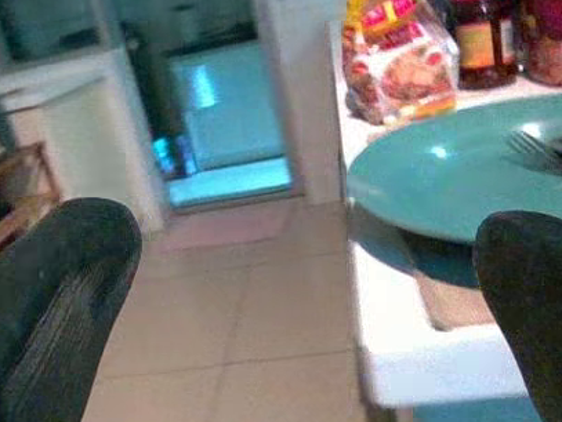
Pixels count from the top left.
Along the camera's viewing axis, the fork @ (559, 162) is 332 millimetres out.
Between the spot at pixel (65, 381) and the teal plate @ (507, 167), the one that lies farther from the camera is the teal plate @ (507, 167).
Along the camera's viewing axis, the spot at pixel (408, 272) is 281 millimetres out.
The scene depth at the spot at pixel (453, 175) is 347 millimetres.
Relative to the camera, the spot at pixel (529, 28) sits at a depth of 531 millimetres.
Ranking the spot at pixel (350, 189) and the spot at pixel (446, 379) by depth, the farther comes out as the spot at pixel (350, 189).
From the viewpoint of this photo, the spot at pixel (442, 313) is 245 millimetres away.
distance from the teal plate @ (507, 167) to the fork @ (559, 162) is roughly 28 millimetres
